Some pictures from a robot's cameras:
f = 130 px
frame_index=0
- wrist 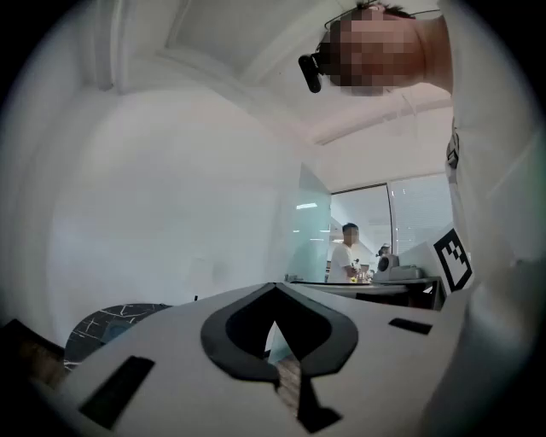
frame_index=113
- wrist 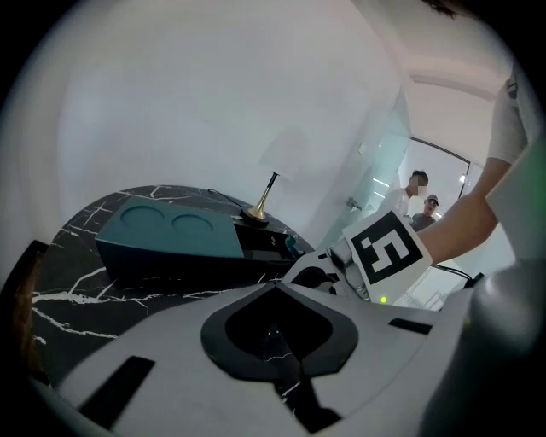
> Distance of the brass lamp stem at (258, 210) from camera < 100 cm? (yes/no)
yes
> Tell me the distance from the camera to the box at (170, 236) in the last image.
17.7 cm
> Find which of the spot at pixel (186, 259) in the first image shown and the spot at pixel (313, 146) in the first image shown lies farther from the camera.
the spot at pixel (313, 146) in the first image shown
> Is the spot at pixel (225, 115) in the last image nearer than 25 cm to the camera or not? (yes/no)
no
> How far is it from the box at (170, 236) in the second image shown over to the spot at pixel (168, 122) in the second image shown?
52.3 cm
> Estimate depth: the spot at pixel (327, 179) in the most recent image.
86.9 cm
